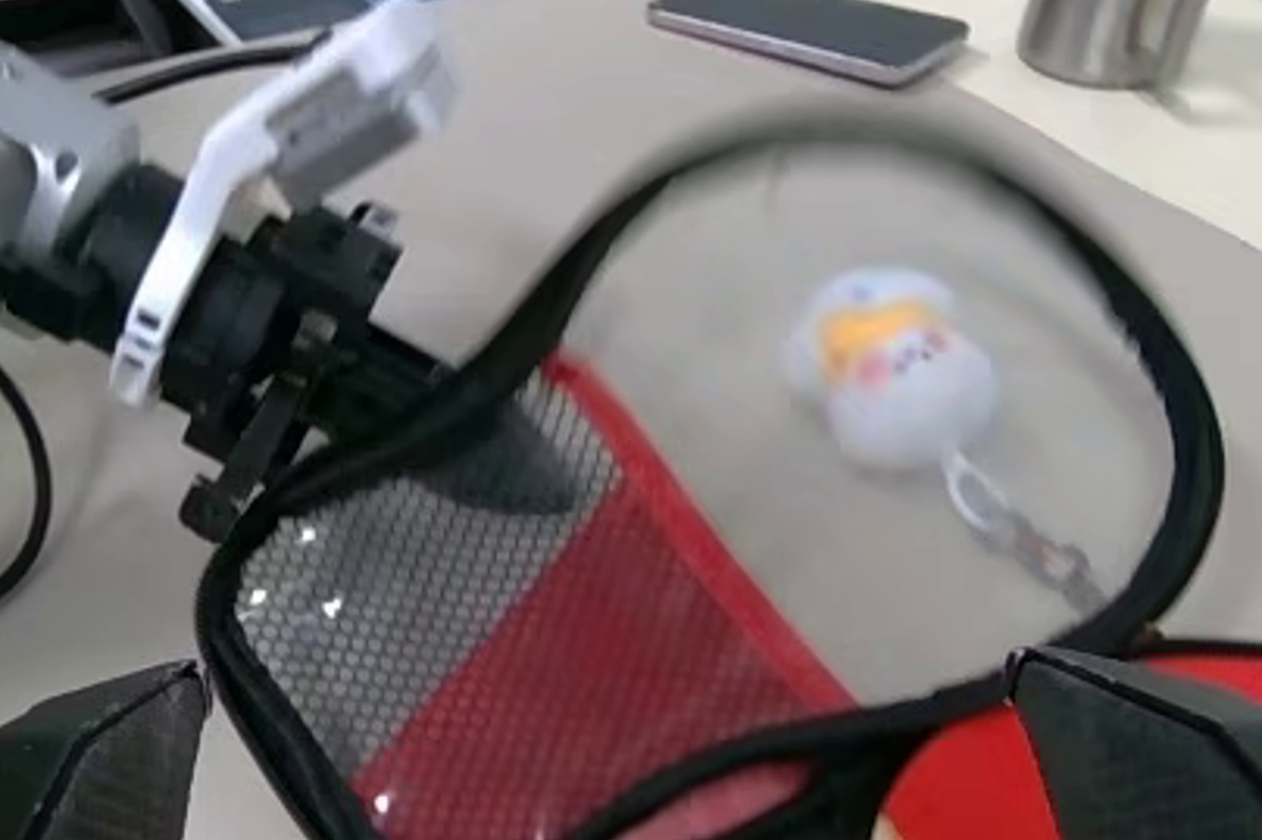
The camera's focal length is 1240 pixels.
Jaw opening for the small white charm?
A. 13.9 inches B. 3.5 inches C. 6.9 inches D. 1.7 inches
D. 1.7 inches
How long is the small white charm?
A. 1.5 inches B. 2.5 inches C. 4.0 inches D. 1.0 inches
B. 2.5 inches
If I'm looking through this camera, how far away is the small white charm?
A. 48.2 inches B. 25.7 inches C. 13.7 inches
C. 13.7 inches
